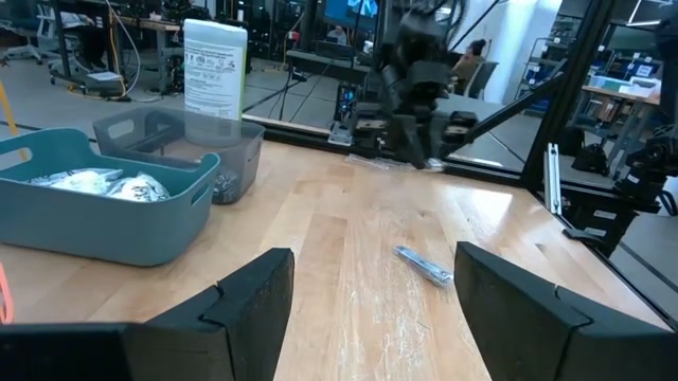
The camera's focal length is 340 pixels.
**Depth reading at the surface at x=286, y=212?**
470 mm

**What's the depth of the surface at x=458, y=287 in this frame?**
102 mm

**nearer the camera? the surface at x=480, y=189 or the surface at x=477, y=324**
the surface at x=477, y=324

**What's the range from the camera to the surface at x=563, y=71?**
634 mm

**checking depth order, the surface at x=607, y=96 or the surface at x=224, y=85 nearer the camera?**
the surface at x=224, y=85

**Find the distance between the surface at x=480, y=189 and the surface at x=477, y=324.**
631 mm

